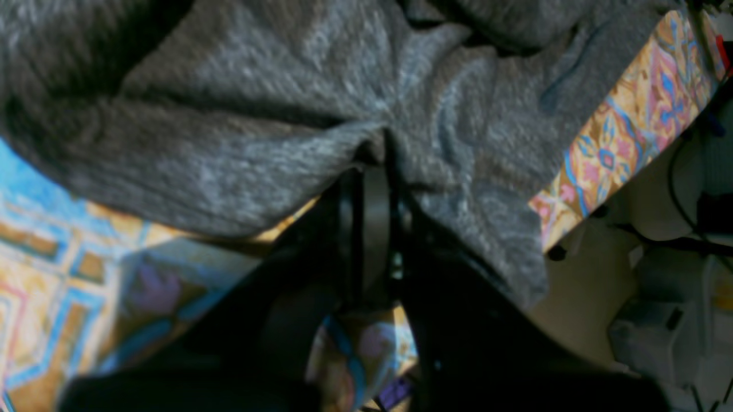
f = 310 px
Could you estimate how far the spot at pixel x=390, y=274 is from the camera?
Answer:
0.09 m
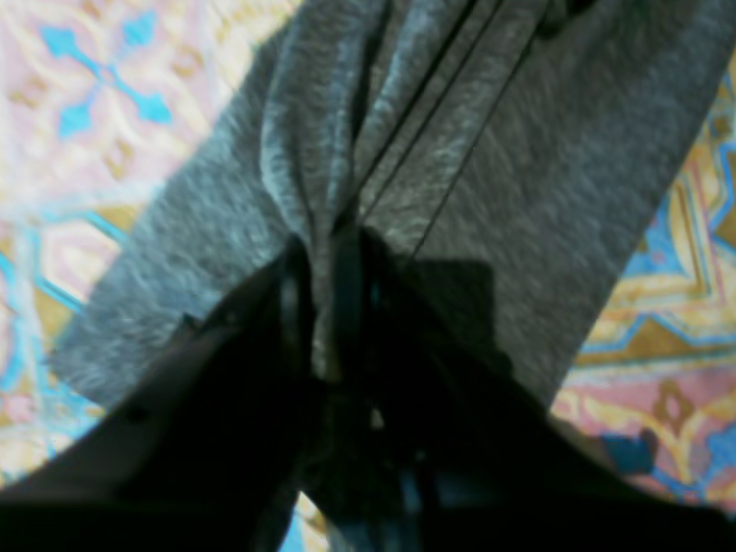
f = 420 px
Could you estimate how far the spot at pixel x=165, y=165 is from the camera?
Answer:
0.15 m
